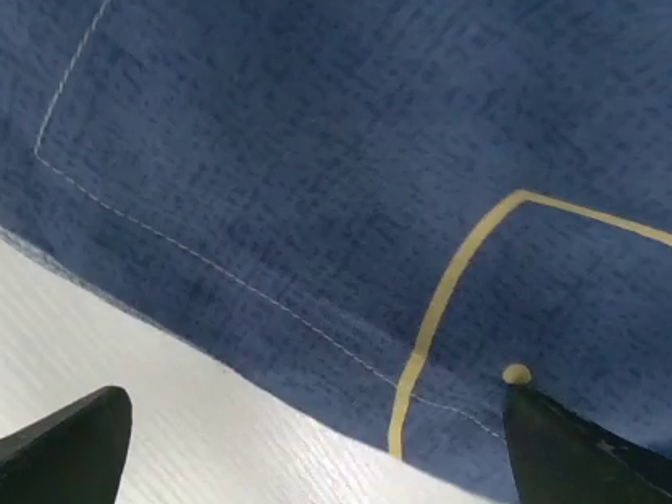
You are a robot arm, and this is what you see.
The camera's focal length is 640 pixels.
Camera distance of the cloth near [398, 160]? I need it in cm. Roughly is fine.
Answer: 13 cm
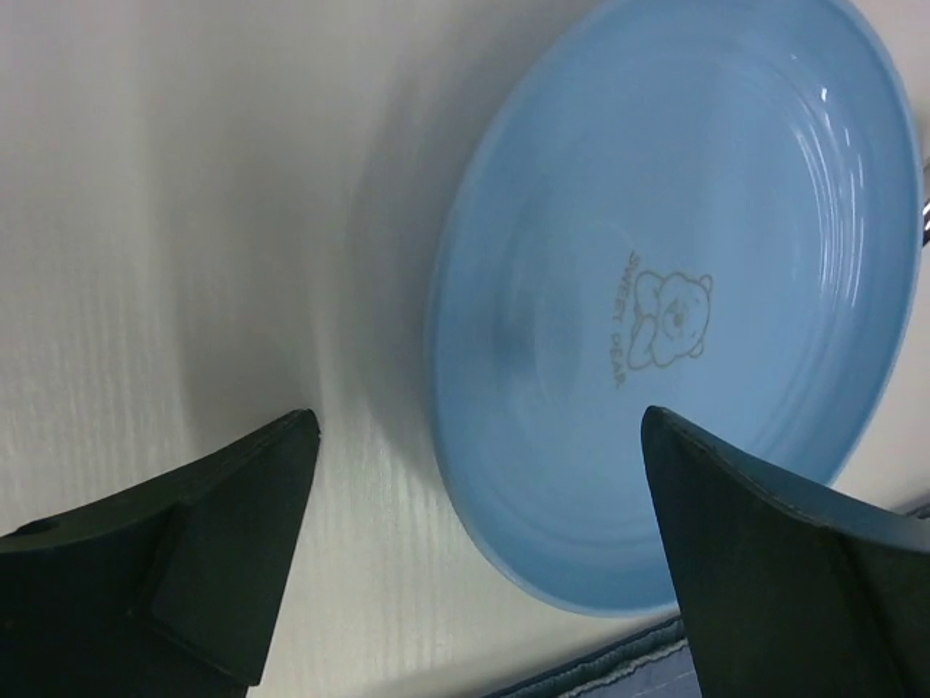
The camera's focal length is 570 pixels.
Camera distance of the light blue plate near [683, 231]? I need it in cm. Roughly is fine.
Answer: 18 cm
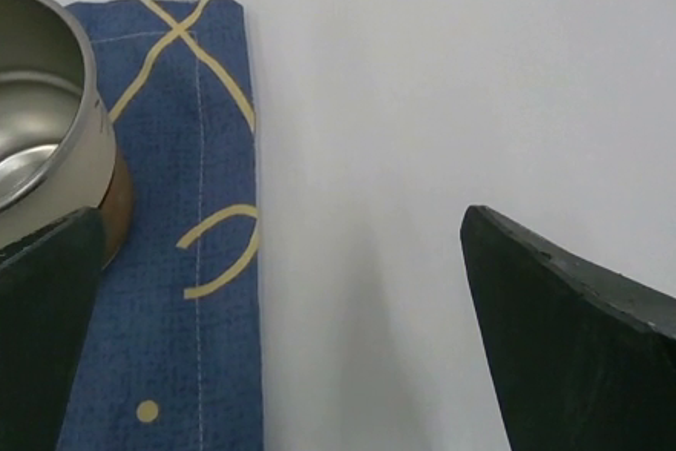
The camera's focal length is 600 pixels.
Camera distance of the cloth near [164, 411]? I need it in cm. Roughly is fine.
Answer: 19 cm
